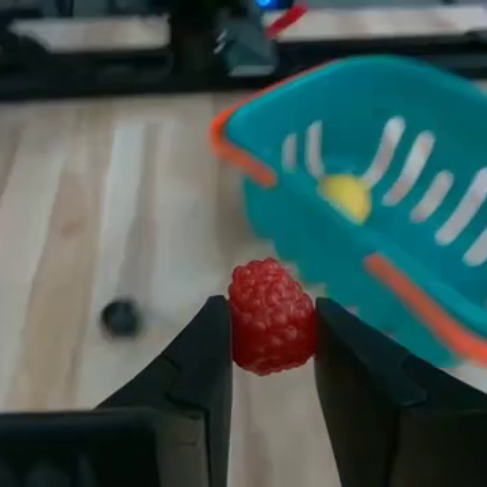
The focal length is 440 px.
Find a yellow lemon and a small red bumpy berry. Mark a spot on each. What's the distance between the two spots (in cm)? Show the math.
Yellow lemon: at (342, 190), depth ≈ 32.1 cm
Small red bumpy berry: at (273, 318), depth ≈ 9.9 cm
Offset in the image plane ≈ 8.6 cm
Depth offset = 32.1 - 9.9 = 22.2 cm
Straight-line distance = √(offset in the image plane² + depth offset²) = √(8.6² + 22.2²) = 23.8 cm
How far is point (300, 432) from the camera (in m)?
0.252
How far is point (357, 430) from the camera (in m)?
0.075
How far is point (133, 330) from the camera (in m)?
0.288
